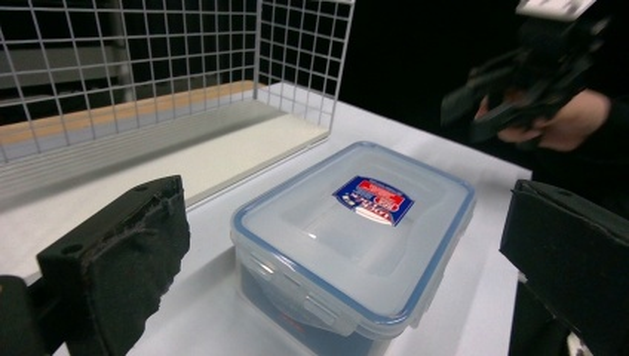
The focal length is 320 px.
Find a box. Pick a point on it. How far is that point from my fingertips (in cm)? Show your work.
Where the fingertips would meet: pixel (342, 199), depth ≈ 11.4 cm
Box: pixel (356, 223), depth ≈ 21.2 cm
Forward = object depth − fingertip depth = 21.2 − 11.4 = 9.8 cm
Right of the fingertips ≈ 1.8 cm
Down from the fingertips ≈ 2.2 cm
Distance = √(forward² + right² + down²) = √(9.8² + 1.8² + 2.2²) = 10.2 cm
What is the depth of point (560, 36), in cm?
29.0
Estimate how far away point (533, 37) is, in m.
0.312
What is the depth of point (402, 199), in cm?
24.5
